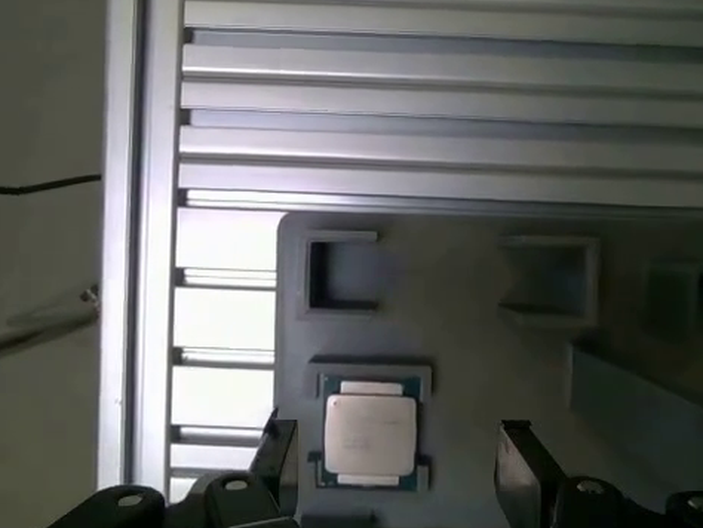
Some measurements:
Tell me the distance from the camera to the spot at pixel column 235, row 82. (Unit: cm) Return JSON. -> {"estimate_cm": 28.7}
Is the cpu at pixel column 371, row 432 less than 50 cm away from where the picture was taken? Return JSON. -> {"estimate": true}
Out of the spot at pixel column 122, row 417 and the spot at pixel column 79, row 195, which one is the farther away? Return JSON. -> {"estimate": "spot at pixel column 79, row 195"}
For this image, determine the depth of the spot at pixel column 119, row 418. (Unit: cm) Return JSON. -> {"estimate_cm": 29.4}
Range to the spot at pixel column 476, row 313, in cm? Return JSON. -> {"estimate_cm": 28.4}
What's the distance from my viewpoint to the spot at pixel column 312, row 479, in cm? Return JSON. -> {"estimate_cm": 28.0}
I need to know: is the spot at pixel column 390, row 389 over 14 cm from the camera? Return JSON. -> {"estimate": true}
